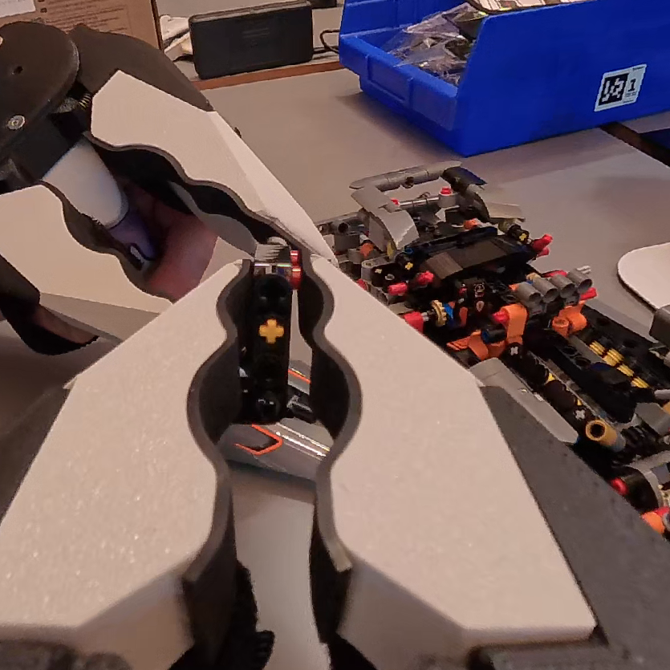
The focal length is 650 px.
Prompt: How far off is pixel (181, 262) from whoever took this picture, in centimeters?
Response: approximately 25.1 cm

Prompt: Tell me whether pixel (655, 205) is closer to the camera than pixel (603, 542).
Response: no

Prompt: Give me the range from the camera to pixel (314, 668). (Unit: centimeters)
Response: approximately 20.6 cm

